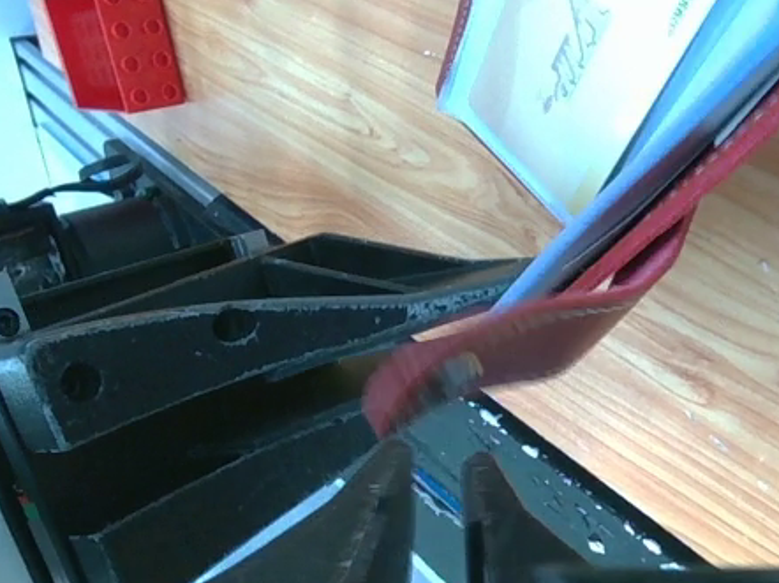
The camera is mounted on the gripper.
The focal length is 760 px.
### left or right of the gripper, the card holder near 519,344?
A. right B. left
A. right

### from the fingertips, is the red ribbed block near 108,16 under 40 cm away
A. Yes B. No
A. Yes

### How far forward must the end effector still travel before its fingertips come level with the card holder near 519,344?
0.5 cm

